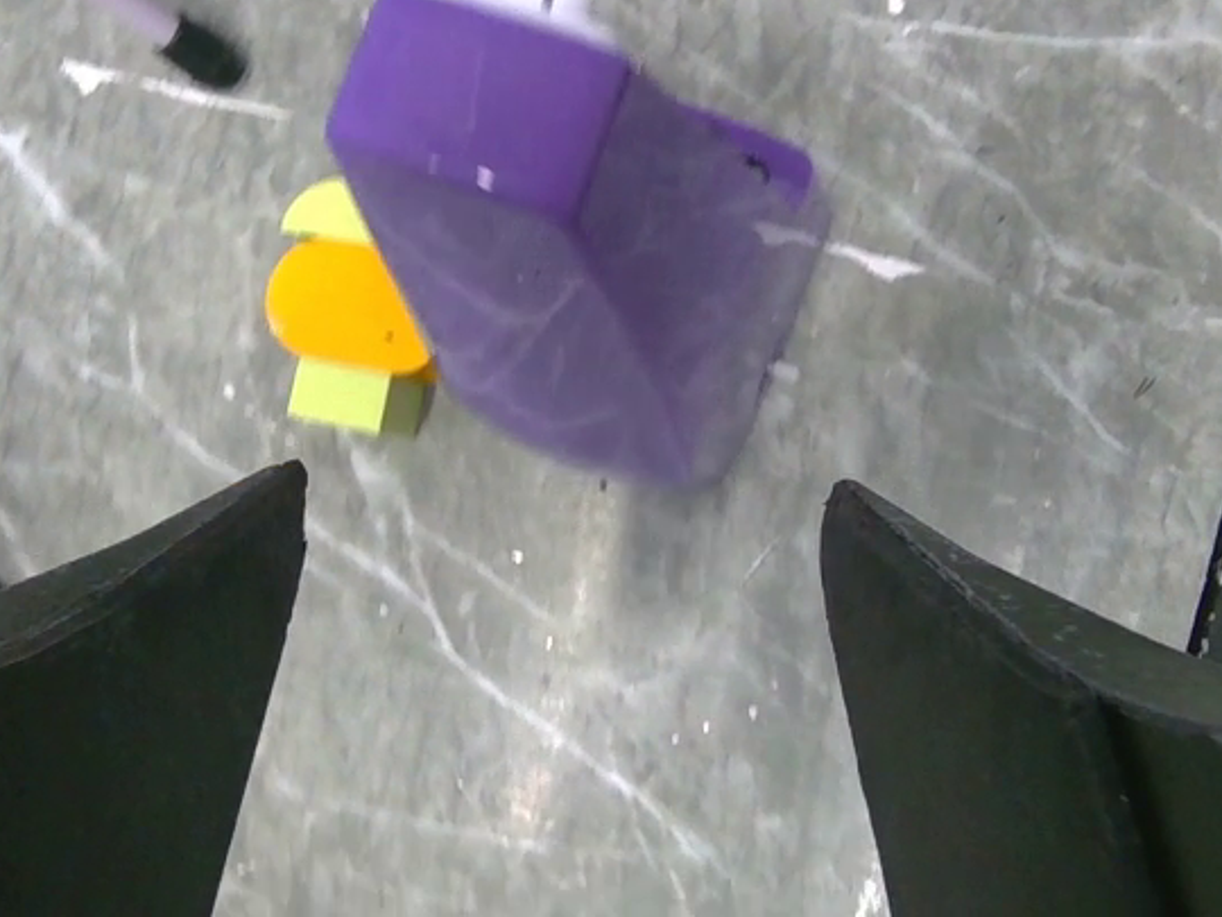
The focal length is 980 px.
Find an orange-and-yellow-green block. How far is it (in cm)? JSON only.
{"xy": [333, 304], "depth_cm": 30.9}
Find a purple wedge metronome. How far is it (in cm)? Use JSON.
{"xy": [594, 220], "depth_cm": 13.8}
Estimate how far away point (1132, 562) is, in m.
0.29
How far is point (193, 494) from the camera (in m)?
0.34
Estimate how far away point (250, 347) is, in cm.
34.7
